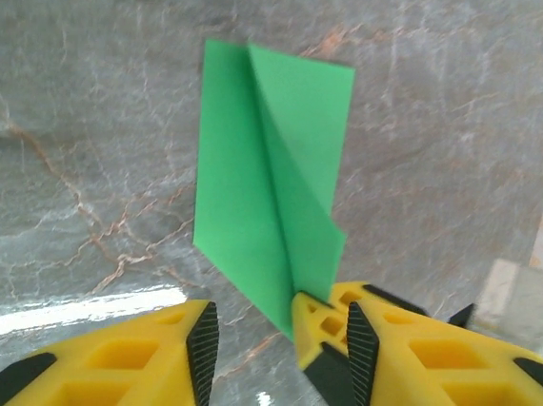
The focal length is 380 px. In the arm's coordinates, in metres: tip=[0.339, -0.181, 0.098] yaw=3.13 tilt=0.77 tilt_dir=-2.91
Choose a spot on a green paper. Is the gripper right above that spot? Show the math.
Green paper: at (272, 125)
Spot straight below the gripper: (140, 220)
Offset right in the picture ≈ 0.068 m
Offset up in the picture ≈ 0.033 m
Picture right, in the arm's axes = (cos(yaw), sin(yaw)) = (cos(3.13), sin(3.13)) = (-1.000, 0.012)
Picture up, in the arm's axes = (-sin(yaw), cos(yaw)) = (-0.012, -1.000)
Move = offset right × picture right + offset up × picture up = 0.068 × (-1.000, 0.012) + 0.033 × (-0.012, -1.000) = (-0.068, -0.032) m
Target = tip + move = (0.339, -0.181) + (-0.068, -0.032) = (0.271, -0.213) m
Length of the move = √((-0.068)² + (-0.032)²) = 0.075 m
Lined up (within 0.02 m)? 0.075 ≥ 0.02, so no
